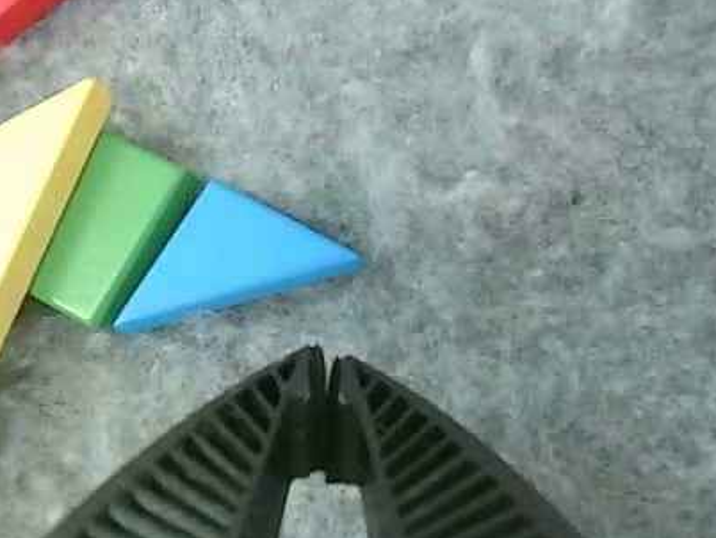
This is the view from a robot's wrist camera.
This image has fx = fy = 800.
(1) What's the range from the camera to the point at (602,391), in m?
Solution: 0.143 m
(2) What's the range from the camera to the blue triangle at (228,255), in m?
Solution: 0.149 m
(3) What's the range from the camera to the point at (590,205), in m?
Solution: 0.150 m
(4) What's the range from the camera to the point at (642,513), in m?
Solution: 0.138 m
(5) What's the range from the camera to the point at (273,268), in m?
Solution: 0.147 m
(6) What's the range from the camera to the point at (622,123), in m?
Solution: 0.152 m
